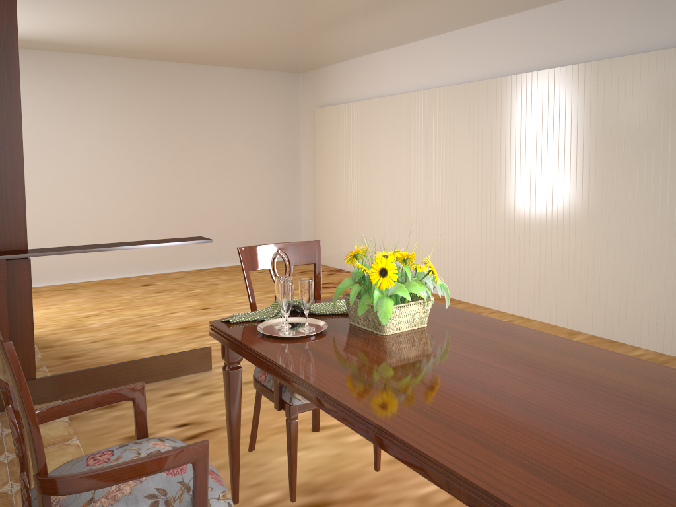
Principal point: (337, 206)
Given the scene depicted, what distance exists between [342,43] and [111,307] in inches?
130

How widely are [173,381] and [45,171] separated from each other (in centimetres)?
374

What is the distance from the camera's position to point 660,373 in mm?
1299

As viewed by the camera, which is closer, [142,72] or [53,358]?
[53,358]

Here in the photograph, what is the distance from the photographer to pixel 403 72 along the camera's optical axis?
5954mm

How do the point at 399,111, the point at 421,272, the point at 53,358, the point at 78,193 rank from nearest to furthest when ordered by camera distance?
the point at 421,272, the point at 53,358, the point at 399,111, the point at 78,193

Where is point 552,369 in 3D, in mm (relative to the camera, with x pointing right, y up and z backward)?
(488, -371, -1331)

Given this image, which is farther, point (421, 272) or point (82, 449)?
point (82, 449)

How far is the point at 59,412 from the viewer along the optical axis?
1.33 metres

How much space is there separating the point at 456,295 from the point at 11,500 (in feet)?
12.9

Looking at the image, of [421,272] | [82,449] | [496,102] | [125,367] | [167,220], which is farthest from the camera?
[167,220]

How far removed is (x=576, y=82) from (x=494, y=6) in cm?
88

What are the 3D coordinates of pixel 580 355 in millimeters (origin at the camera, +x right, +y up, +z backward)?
(592, -363, -1425)

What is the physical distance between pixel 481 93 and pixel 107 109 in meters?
4.02

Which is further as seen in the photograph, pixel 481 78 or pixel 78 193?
pixel 78 193

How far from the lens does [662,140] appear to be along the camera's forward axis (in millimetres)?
3727

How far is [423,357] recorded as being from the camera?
4.66ft

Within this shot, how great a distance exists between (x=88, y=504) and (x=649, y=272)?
3712 mm

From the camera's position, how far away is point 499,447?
963 millimetres

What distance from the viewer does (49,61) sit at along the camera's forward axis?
240 inches

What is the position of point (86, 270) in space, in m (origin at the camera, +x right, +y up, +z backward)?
(-2.75, -0.70, -6.39)

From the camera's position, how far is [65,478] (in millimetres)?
1014

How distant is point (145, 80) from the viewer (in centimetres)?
662
